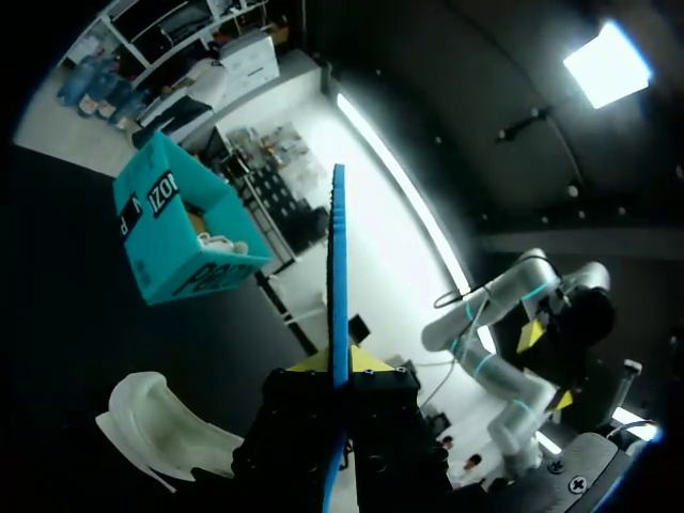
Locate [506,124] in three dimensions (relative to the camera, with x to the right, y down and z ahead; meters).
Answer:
(1.696, -1.430, 1.547)

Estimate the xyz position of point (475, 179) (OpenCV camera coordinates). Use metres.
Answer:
(1.857, -1.169, 2.620)

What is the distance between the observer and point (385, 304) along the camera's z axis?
325.3cm

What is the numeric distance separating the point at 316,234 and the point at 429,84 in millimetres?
2515

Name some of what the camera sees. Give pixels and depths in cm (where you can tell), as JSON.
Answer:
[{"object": "shoe", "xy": [161, 429]}, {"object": "teal shoebox", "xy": [183, 229], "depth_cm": 26.4}, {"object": "insole", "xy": [339, 278]}]

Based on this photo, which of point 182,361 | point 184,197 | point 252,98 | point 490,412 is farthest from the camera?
point 490,412

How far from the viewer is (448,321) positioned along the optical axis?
0.584 meters

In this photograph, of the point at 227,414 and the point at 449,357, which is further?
the point at 449,357

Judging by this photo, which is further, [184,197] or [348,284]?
[348,284]

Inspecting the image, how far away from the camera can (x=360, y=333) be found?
9.571 feet

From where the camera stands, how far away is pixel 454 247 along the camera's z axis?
113.49 inches

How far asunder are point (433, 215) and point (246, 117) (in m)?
3.191

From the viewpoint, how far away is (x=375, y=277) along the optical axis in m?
3.240

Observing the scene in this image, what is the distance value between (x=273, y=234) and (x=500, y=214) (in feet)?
10.654

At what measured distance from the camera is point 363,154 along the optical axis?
128.56 inches

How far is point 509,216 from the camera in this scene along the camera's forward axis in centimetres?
238.4

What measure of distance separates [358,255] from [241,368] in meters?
2.843

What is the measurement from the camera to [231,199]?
656mm
